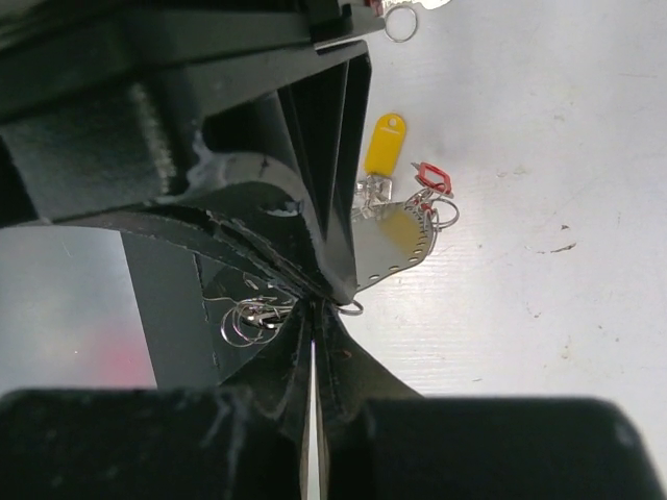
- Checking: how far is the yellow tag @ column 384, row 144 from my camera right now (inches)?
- 13.0 in
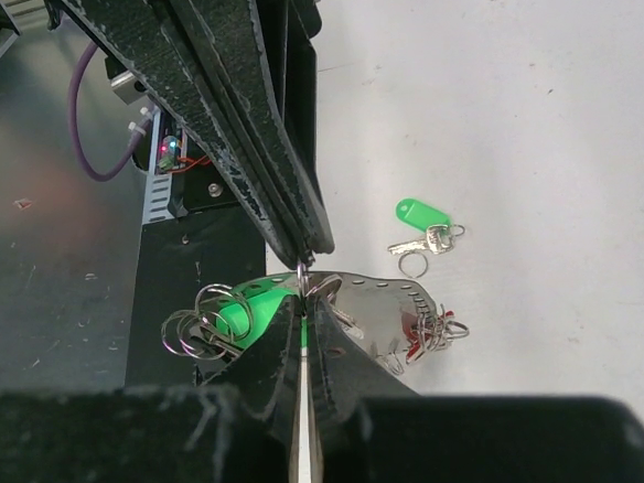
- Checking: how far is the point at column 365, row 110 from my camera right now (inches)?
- 18.5 in
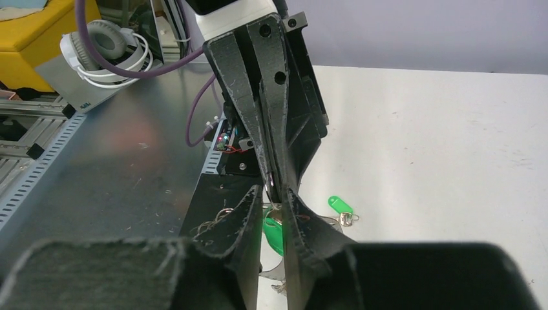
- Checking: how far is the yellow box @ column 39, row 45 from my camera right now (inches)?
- 71.0 in
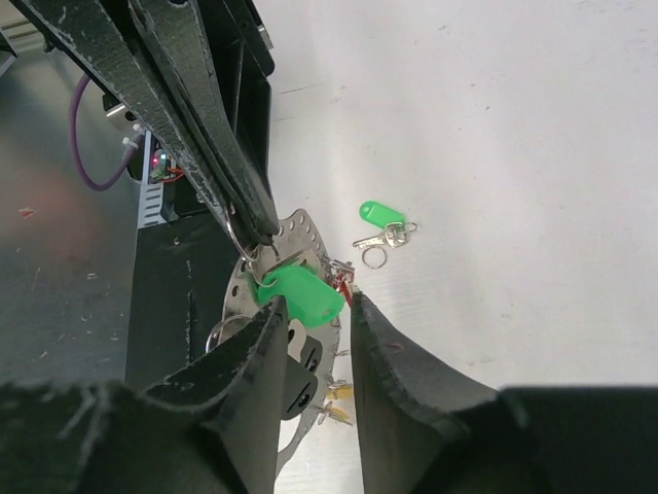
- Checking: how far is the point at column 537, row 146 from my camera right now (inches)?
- 17.4 in
